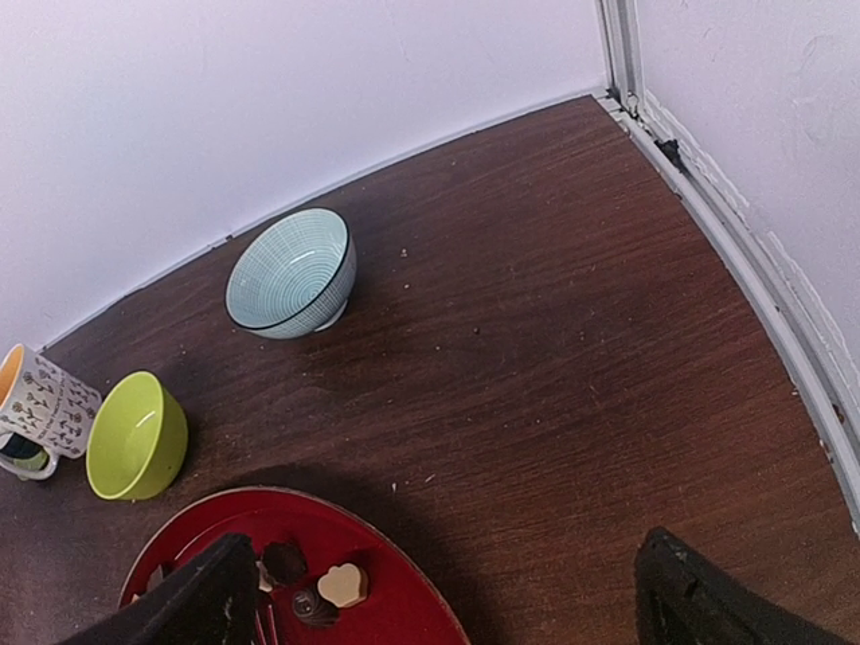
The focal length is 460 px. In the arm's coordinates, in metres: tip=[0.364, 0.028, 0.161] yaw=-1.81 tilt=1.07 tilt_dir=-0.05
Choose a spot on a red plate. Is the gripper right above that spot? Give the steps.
Red plate: at (405, 610)
Spot straight below the gripper: (540, 582)
Gap right in the picture ≈ -0.074 m
Gap up in the picture ≈ -0.014 m
Picture right, in the arm's axes = (cos(yaw), sin(yaw)) = (cos(-1.81), sin(-1.81)) = (-0.237, -0.972)
Picture up, in the arm's axes = (-sin(yaw), cos(yaw)) = (0.972, -0.237)
Move = gap right × picture right + gap up × picture up = -0.074 × (-0.237, -0.972) + (-0.014) × (0.972, -0.237) = (0.004, 0.075) m
Target = tip + move = (0.364, 0.028) + (0.004, 0.075) = (0.368, 0.103) m
Length of the move = √(0.004² + 0.075²) = 0.075 m
Lined up (within 0.02 m)? 0.075 ≥ 0.02, so no
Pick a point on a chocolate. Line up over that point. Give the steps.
Chocolate: at (312, 608)
Spot straight below the gripper: (540, 582)
Gap right in the picture ≈ -0.126 m
Gap up in the picture ≈ -0.015 m
Picture right, in the arm's axes = (cos(yaw), sin(yaw)) = (cos(-1.81), sin(-1.81)) = (-0.237, -0.972)
Picture up, in the arm's axes = (-sin(yaw), cos(yaw)) = (0.972, -0.237)
Move = gap right × picture right + gap up × picture up = -0.126 × (-0.237, -0.972) + (-0.015) × (0.972, -0.237) = (0.015, 0.126) m
Target = tip + move = (0.364, 0.028) + (0.015, 0.126) = (0.379, 0.154) m
Length of the move = √(0.015² + 0.126²) = 0.127 m
Lined up to begin with (within 0.02 m)? 0.127 ≥ 0.02, so no
